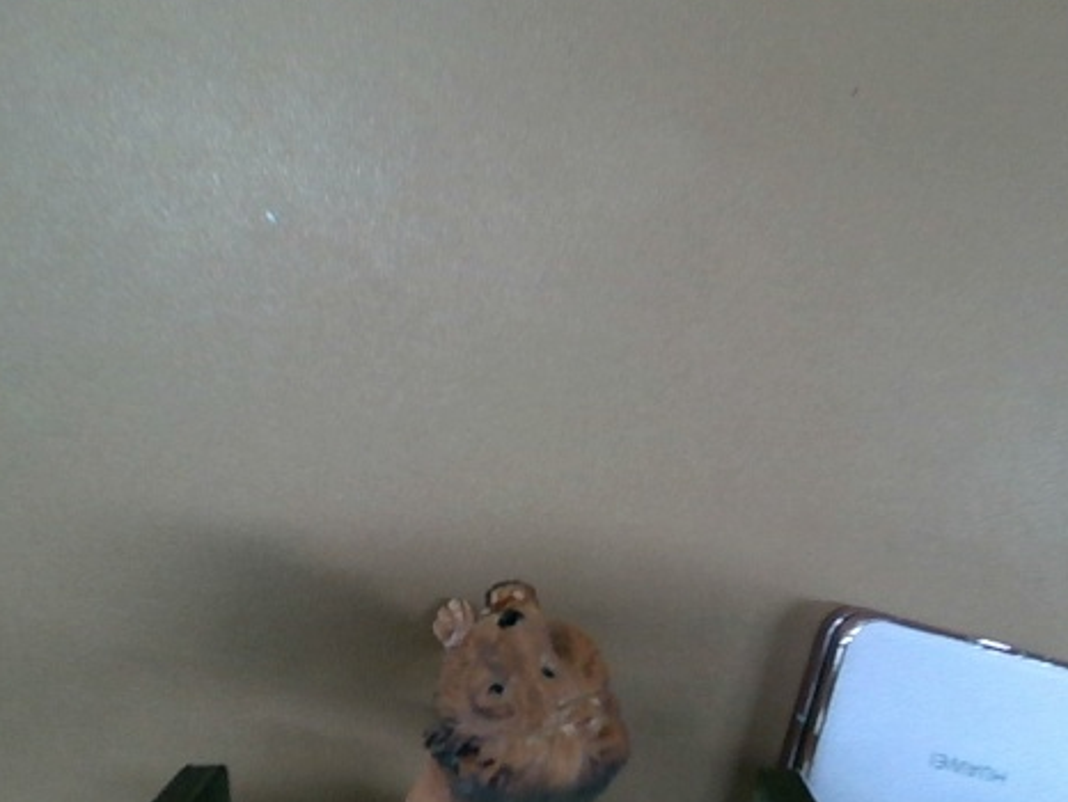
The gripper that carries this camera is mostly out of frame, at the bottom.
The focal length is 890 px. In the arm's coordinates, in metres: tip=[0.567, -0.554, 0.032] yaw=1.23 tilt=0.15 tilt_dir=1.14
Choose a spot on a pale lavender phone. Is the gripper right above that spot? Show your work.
Pale lavender phone: pixel (956, 775)
Where the gripper would land: (494, 787)
Offset right in the image ≈ 0.107 m
Offset up in the image ≈ -0.017 m
Image right, in the arm's axes = (cos(yaw), sin(yaw)) = (cos(1.23), sin(1.23)) = (0.334, 0.942)
Image up, in the arm's axes = (-sin(yaw), cos(yaw)) = (-0.942, 0.334)
Move = offset right × image right + offset up × image up = 0.107 × (0.334, 0.942) + (-0.017) × (-0.942, 0.334) = (0.052, 0.095) m
New position = tip + move = (0.567, -0.554) + (0.052, 0.095) = (0.619, -0.459) m
Distance to move = √(0.052² + 0.095²) = 0.108 m
Lined up (within 0.02 m)? 0.108 ≥ 0.02, so no
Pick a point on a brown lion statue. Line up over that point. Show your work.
Brown lion statue: pixel (509, 775)
Where the gripper would land: (494, 787)
Offset right in the image ≈ 0.000 m
Offset up in the image ≈ 0.014 m
Image right, in the arm's axes = (cos(yaw), sin(yaw)) = (cos(1.23), sin(1.23)) = (0.334, 0.942)
Image up, in the arm's axes = (-sin(yaw), cos(yaw)) = (-0.942, 0.334)
Move = offset right × image right + offset up × image up = 0.000 × (0.334, 0.942) + 0.014 × (-0.942, 0.334) = (-0.013, 0.005) m
New position = tip + move = (0.567, -0.554) + (-0.013, 0.005) = (0.554, -0.549) m
Distance to move = √((-0.013)² + 0.005²) = 0.014 m
Already lined up (within 0.02 m)? 0.014 < 0.02, so yes
